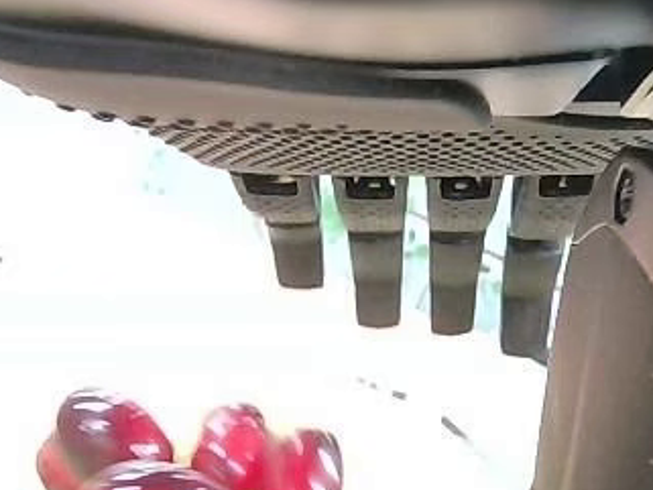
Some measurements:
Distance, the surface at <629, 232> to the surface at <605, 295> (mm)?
8 mm
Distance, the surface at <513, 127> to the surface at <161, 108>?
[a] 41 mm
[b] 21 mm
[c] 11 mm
a
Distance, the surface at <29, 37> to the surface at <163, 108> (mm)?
13 mm
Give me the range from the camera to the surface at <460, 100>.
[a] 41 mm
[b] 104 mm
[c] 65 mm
c
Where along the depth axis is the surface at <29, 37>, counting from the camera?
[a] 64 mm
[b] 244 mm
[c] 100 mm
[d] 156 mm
a
